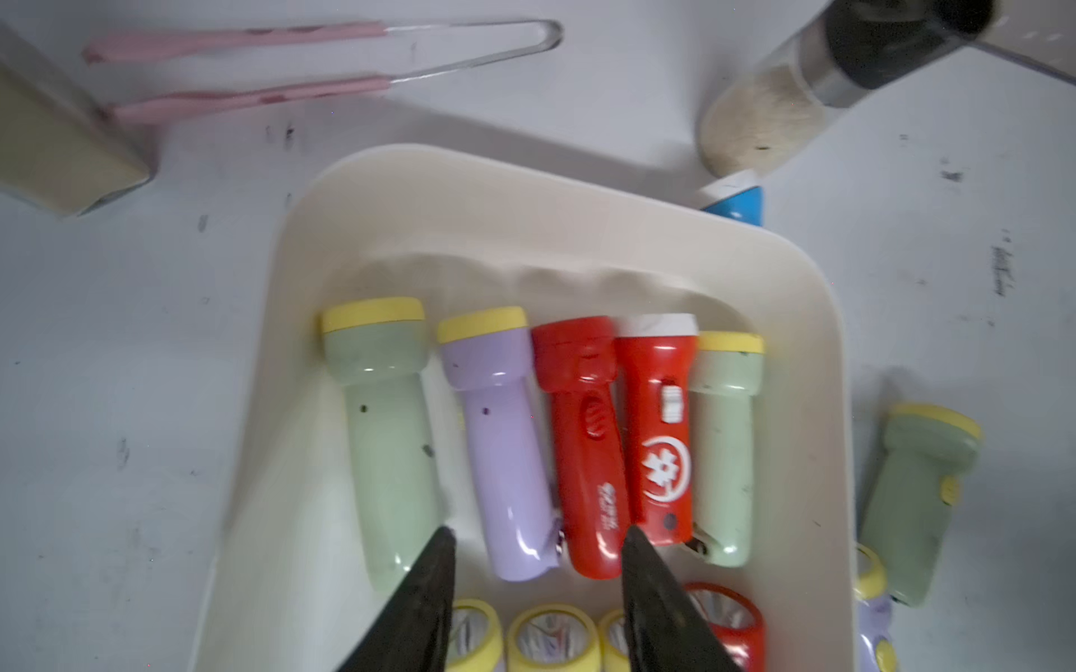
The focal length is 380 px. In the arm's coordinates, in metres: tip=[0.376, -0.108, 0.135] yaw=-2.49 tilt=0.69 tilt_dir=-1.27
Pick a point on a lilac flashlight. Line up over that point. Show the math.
Lilac flashlight: at (506, 454)
Spot straight below the gripper: (486, 477)
Gap right in the image: about 0.009 m
Gap up in the image: about 0.010 m
Image right, in the arm's axes = (cos(yaw), sin(yaw)) = (cos(-2.49), sin(-2.49)) = (-0.795, -0.606)
Image up, in the arm's axes = (-sin(yaw), cos(yaw)) = (0.606, -0.795)
Move = gap right * image right + gap up * image up = 0.009 * (-0.795, -0.606) + 0.010 * (0.606, -0.795) = (-0.001, -0.013) m
New position = tip + move = (0.376, -0.108) + (-0.001, -0.013) = (0.375, -0.121) m
Length of the move = sqrt((-0.001)^2 + (-0.013)^2) = 0.013 m
Already lined up (within 0.02 m)? 0.013 < 0.02, so yes
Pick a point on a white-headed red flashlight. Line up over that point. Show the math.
White-headed red flashlight: at (657, 443)
Spot straight below the gripper: (486, 477)
Gap right in the image: about 0.088 m
Gap up in the image: about 0.012 m
Image right, in the arm's axes = (cos(yaw), sin(yaw)) = (cos(-2.49), sin(-2.49)) = (-0.795, -0.606)
Image up, in the arm's axes = (-sin(yaw), cos(yaw)) = (0.606, -0.795)
Move = gap right * image right + gap up * image up = 0.088 * (-0.795, -0.606) + 0.012 * (0.606, -0.795) = (-0.063, -0.063) m
New position = tip + move = (0.376, -0.108) + (-0.063, -0.063) = (0.313, -0.171) m
Length of the move = sqrt((-0.063)^2 + (-0.063)^2) = 0.089 m
Already lined up (within 0.02 m)? 0.089 >= 0.02, so no
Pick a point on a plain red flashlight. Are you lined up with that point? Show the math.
Plain red flashlight: at (581, 448)
Spot straight below the gripper: (486, 477)
Gap right in the image: about 0.045 m
Gap up in the image: about 0.011 m
Image right, in the arm's axes = (cos(yaw), sin(yaw)) = (cos(-2.49), sin(-2.49)) = (-0.795, -0.606)
Image up, in the arm's axes = (-sin(yaw), cos(yaw)) = (0.606, -0.795)
Move = gap right * image right + gap up * image up = 0.045 * (-0.795, -0.606) + 0.011 * (0.606, -0.795) = (-0.029, -0.036) m
New position = tip + move = (0.376, -0.108) + (-0.029, -0.036) = (0.347, -0.144) m
Length of the move = sqrt((-0.029)^2 + (-0.036)^2) = 0.046 m
Lined up (within 0.02 m)? 0.046 >= 0.02, so no
